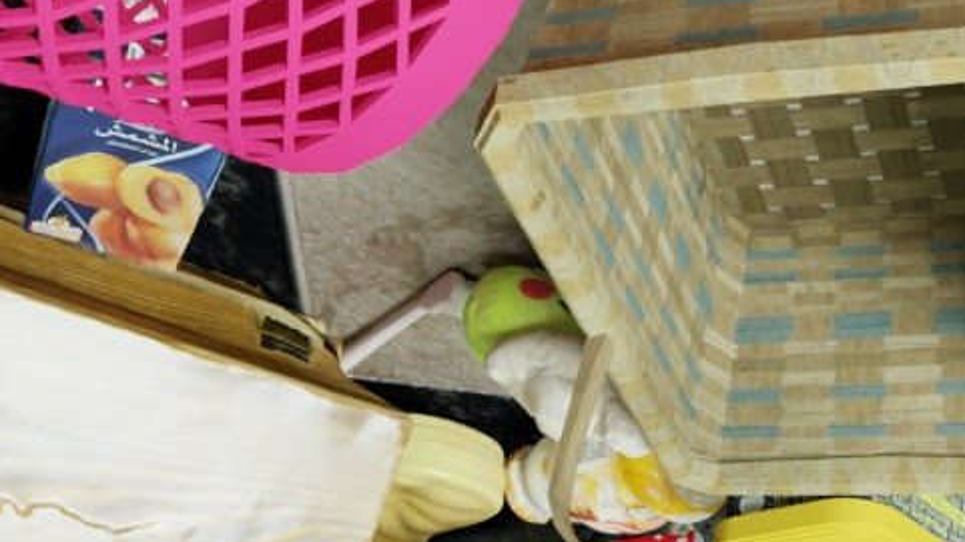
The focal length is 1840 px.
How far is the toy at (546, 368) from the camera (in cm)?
70.0
